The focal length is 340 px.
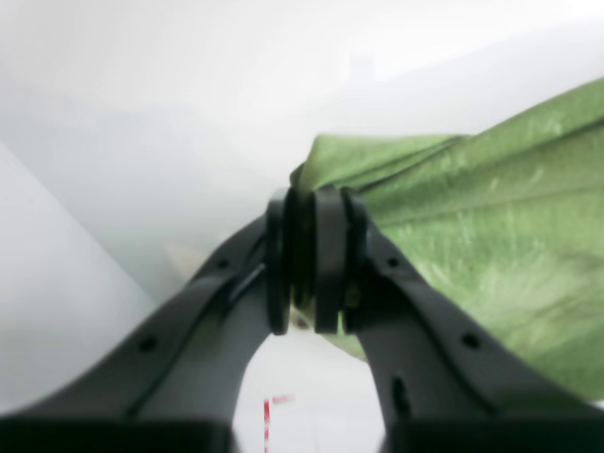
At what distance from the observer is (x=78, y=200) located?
59.0 centimetres

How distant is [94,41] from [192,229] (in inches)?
12.07

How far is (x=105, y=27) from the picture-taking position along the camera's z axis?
0.421 metres

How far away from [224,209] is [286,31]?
0.294 m

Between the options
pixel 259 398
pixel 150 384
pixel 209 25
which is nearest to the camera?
pixel 150 384

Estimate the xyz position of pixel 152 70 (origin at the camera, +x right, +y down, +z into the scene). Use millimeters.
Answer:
(-193, -202, 449)

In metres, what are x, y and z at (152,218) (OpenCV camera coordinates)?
(-0.261, -0.014, 0.607)

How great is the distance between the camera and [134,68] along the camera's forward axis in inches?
17.64

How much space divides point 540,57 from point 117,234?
27.69 inches

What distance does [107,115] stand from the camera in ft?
1.602

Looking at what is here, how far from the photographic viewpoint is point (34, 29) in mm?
428

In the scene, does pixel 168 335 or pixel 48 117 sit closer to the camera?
pixel 168 335

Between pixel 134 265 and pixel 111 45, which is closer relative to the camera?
pixel 111 45

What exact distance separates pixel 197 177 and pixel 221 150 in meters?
0.064

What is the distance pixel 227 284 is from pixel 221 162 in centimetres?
47.5

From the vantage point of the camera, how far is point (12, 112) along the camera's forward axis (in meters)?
0.490

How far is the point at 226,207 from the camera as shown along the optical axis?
58.2 cm

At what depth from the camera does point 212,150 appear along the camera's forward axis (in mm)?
519

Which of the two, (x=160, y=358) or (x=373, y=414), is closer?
(x=160, y=358)

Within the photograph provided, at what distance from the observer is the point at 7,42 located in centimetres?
43.8

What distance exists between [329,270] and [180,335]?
0.044 metres

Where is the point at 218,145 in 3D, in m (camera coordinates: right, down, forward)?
(-0.123, -0.120, 0.513)

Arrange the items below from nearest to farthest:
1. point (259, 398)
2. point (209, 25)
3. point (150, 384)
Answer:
point (150, 384) → point (209, 25) → point (259, 398)
